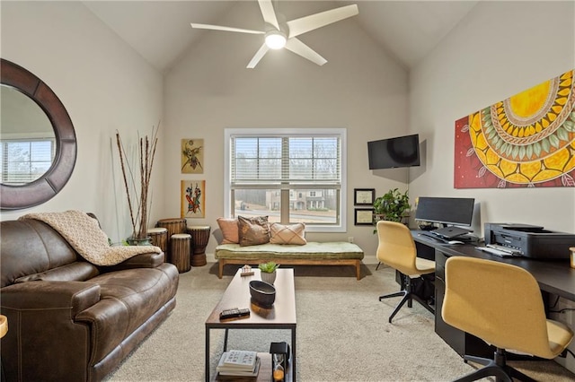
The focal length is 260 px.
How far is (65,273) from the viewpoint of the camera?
205 cm

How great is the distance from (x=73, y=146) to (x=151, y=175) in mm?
1461

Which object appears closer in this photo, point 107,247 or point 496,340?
point 496,340

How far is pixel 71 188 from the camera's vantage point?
2707 mm

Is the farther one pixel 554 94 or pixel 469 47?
pixel 469 47

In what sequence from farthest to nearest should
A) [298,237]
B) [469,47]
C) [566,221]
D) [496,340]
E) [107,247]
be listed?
1. [298,237]
2. [469,47]
3. [107,247]
4. [566,221]
5. [496,340]

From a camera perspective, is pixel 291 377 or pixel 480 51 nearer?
pixel 291 377

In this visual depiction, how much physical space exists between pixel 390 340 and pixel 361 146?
10.1 ft

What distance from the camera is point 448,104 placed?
335 cm

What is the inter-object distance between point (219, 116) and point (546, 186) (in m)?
4.21

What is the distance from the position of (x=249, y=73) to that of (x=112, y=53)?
1.96m

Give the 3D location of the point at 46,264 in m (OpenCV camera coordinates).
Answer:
(-1.84, 0.56, 2.01)

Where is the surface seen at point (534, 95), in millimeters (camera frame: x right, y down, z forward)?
(1983, -769, 2123)

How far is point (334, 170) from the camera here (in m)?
4.62

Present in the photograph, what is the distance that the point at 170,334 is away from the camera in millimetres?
2281

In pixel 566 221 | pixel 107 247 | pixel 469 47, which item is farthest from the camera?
pixel 469 47

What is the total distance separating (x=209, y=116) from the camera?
14.8 feet

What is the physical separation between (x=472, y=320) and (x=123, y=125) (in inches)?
164

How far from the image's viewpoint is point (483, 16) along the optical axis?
8.98ft

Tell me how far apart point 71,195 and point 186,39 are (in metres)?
2.98

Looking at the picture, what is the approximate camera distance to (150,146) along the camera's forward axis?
4176 mm

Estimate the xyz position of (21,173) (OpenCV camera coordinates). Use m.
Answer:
(-2.24, -0.15, 2.22)

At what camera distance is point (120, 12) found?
124 inches
